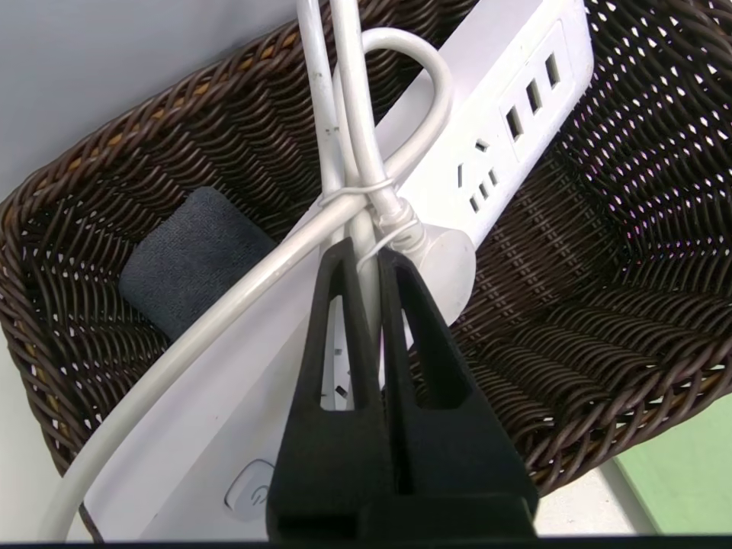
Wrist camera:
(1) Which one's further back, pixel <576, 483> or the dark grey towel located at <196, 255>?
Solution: Pixel <576, 483>
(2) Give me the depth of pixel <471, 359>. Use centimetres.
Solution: Approximately 26.2 centimetres
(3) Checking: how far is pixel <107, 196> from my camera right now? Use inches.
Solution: Approximately 8.4 inches
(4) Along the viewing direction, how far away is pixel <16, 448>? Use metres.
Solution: Approximately 0.285 metres
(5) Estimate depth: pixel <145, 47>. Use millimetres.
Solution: Approximately 180 millimetres
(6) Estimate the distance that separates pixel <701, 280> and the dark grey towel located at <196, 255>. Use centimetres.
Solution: Approximately 21.8 centimetres
